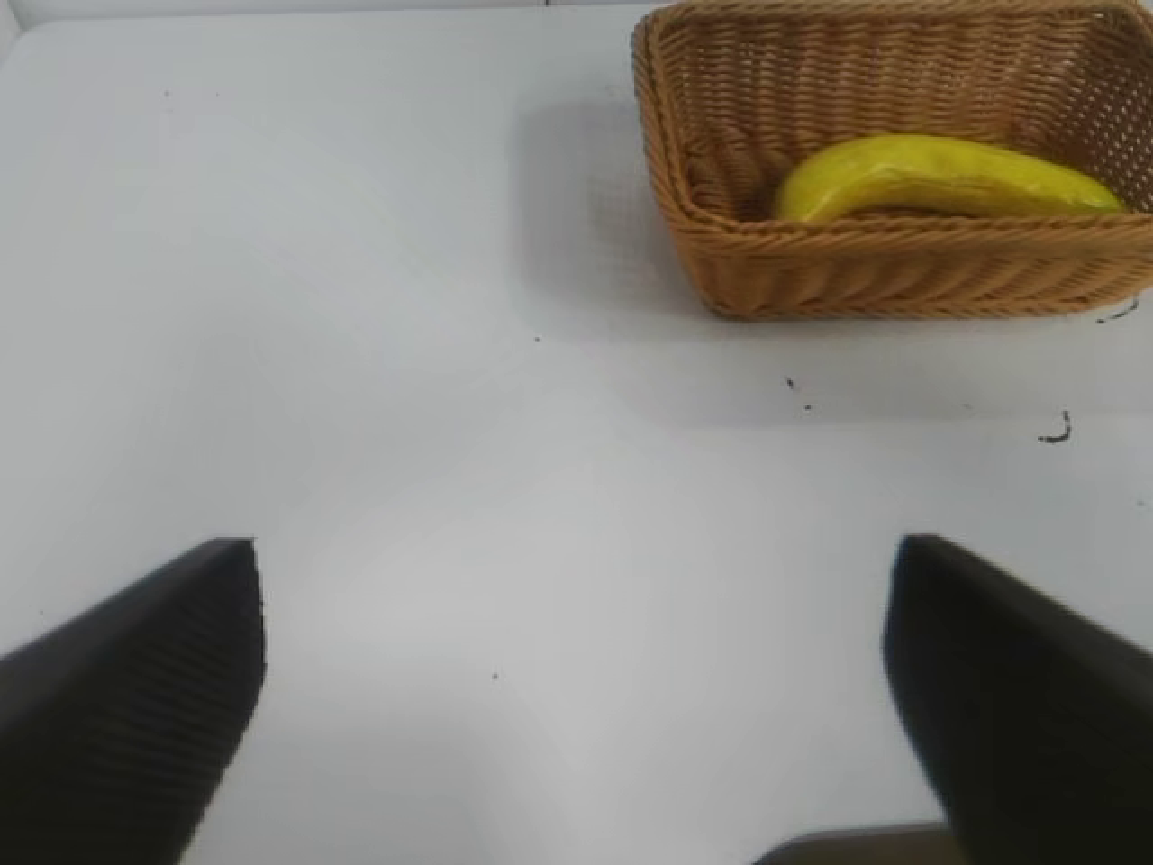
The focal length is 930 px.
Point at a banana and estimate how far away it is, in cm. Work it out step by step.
Location: (948, 179)
Endpoints: (785, 181), (1078, 171)
Size in the image = √((1078 - 785)² + (181 - 171)²) = 293 px
True size ≈ 15.2 cm
Depth = focal length × true size / size in the image = 930 × 15.2 / 293 = 48.2 cm
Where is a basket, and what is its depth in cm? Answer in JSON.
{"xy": [863, 282], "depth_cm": 44.3}
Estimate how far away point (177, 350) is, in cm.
46.4
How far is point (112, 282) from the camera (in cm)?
49.3
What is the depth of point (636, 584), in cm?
39.0
